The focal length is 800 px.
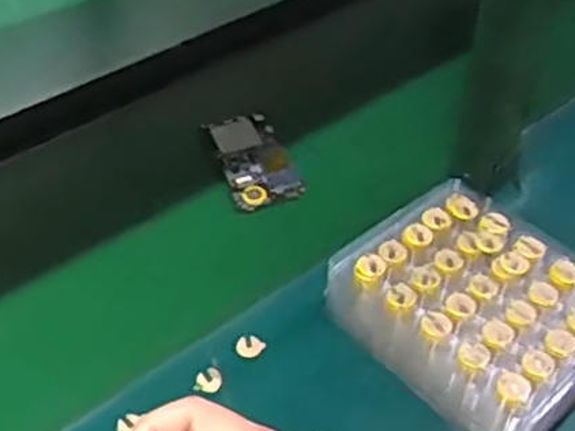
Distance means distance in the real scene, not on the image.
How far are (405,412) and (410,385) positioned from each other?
1.9 cm

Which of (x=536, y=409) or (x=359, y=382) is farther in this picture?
(x=359, y=382)

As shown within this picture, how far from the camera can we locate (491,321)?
54.4cm

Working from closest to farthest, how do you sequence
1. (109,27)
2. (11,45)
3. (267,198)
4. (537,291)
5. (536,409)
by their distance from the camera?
(536,409) → (537,291) → (267,198) → (11,45) → (109,27)

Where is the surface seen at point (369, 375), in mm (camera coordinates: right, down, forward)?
(58, 113, 572)

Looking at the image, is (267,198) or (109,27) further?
(109,27)

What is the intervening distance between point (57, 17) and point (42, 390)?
0.571 metres

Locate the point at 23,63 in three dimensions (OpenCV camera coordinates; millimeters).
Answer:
(-324, -187, 984)

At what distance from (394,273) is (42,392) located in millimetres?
269

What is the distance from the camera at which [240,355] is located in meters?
0.593

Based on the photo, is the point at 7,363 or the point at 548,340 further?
the point at 7,363

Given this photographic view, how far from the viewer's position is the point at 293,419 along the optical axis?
560 mm

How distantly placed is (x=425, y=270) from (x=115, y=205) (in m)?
0.416

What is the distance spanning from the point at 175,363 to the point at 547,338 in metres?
0.257

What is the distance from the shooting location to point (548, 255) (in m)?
0.581

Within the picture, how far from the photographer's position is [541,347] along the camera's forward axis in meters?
0.531

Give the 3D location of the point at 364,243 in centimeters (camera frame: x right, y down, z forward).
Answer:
(5.8, 2.1, 61.1)

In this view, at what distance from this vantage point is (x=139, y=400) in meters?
0.561

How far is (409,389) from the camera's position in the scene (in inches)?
21.99

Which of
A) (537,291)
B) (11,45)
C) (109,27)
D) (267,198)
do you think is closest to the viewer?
(537,291)

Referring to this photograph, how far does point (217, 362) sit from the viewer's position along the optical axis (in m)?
0.582

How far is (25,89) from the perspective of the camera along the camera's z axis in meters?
0.991

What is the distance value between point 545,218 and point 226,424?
0.434m
